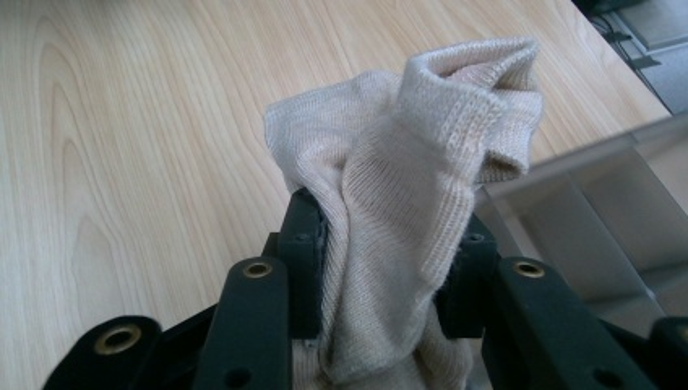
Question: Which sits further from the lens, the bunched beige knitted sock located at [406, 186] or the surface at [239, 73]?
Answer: the surface at [239, 73]

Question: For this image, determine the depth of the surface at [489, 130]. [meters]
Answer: 0.070 m

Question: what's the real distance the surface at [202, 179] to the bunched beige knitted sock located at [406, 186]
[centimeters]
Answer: 19.2 cm

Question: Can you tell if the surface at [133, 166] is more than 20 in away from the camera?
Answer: no

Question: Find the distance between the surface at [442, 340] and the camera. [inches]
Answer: 3.3 in

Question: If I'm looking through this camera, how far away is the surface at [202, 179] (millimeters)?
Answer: 238 mm

